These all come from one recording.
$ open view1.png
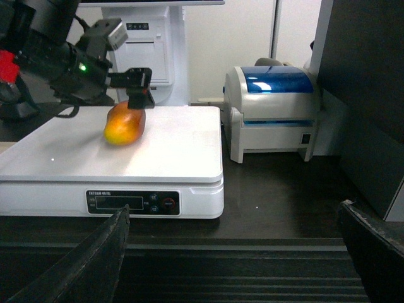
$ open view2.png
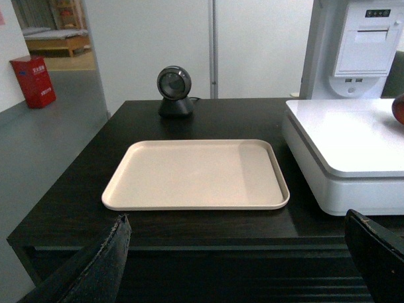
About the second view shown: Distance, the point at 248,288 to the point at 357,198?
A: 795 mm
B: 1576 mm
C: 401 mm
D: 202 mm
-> D
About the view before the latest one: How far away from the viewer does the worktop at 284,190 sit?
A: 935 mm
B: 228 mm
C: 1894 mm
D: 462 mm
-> D
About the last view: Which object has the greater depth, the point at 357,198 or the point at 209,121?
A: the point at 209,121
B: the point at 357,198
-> A
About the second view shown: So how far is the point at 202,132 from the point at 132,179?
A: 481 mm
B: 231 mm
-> B
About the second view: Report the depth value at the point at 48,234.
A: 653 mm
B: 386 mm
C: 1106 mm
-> B
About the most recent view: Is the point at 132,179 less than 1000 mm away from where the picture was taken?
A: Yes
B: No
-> A
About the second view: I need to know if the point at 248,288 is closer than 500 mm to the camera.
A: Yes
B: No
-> A
